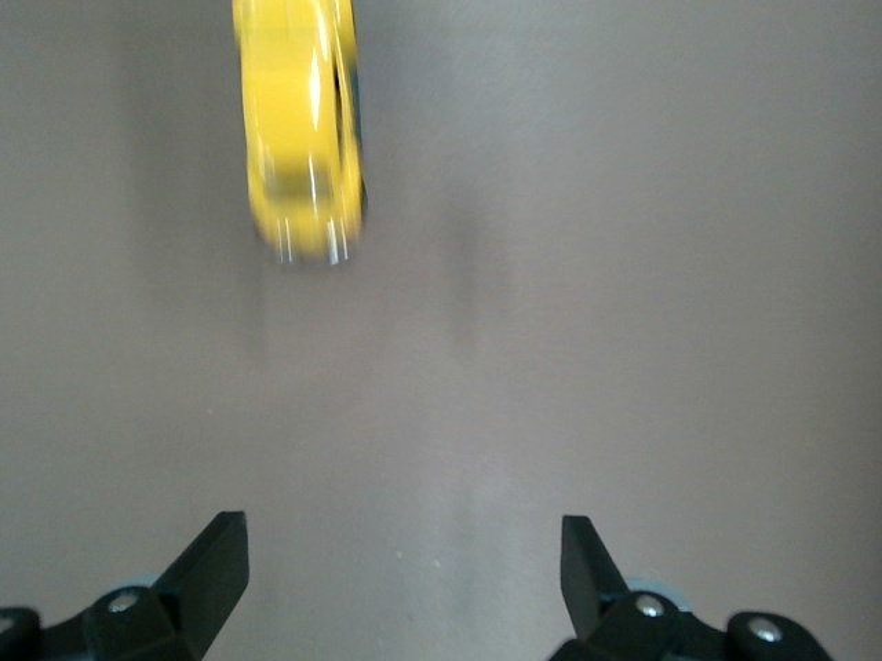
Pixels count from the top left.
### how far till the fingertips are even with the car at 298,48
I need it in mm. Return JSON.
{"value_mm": 15}

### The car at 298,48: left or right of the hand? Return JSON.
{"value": "left"}

